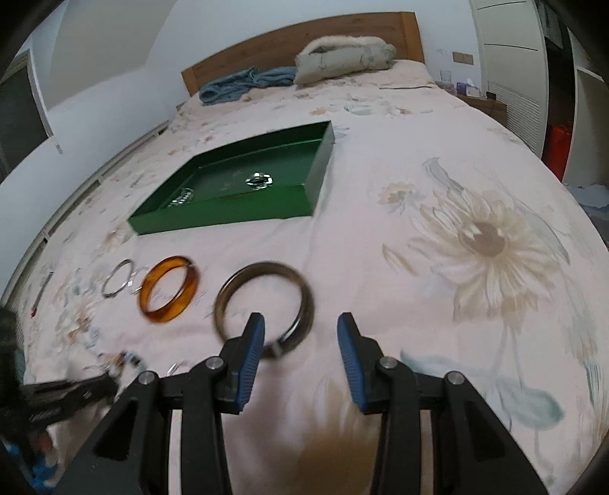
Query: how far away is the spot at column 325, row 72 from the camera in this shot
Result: 89.4 centimeters
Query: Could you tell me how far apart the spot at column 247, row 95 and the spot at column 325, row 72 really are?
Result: 52.6 centimeters
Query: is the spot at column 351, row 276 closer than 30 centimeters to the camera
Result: Yes
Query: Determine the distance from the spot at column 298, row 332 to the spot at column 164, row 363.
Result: 11.2 centimeters
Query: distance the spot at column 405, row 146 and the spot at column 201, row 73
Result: 198.9 centimeters
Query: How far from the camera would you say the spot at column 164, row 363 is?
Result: 14.7 centimeters
